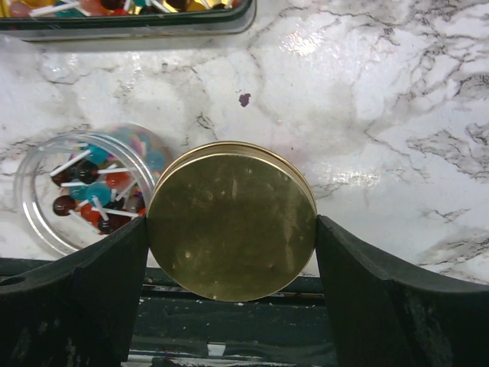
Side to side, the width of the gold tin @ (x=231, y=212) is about 7.8 centimetres.
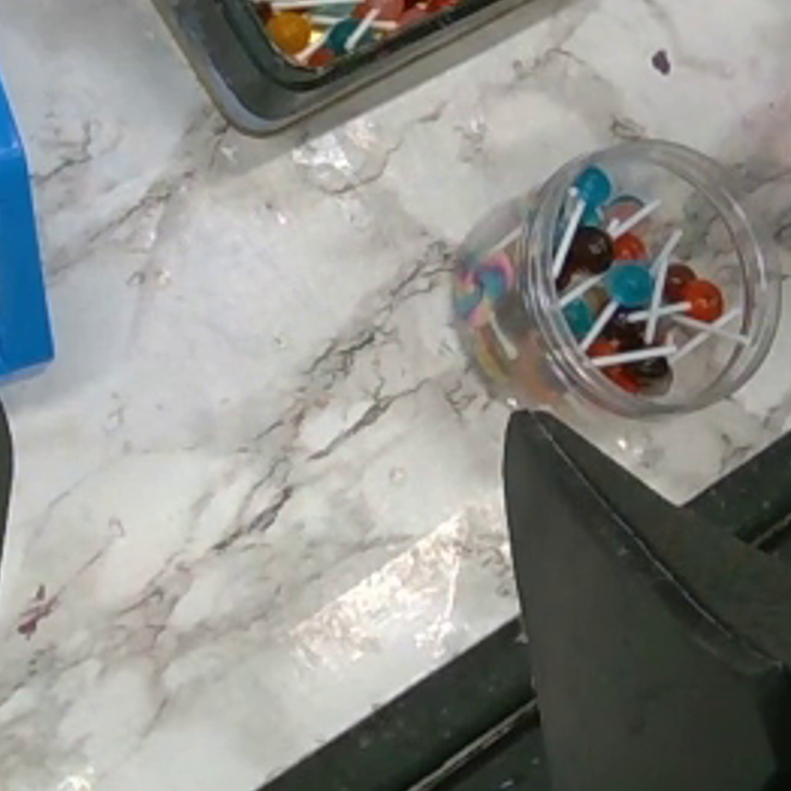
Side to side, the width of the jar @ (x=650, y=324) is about 9.4 centimetres.
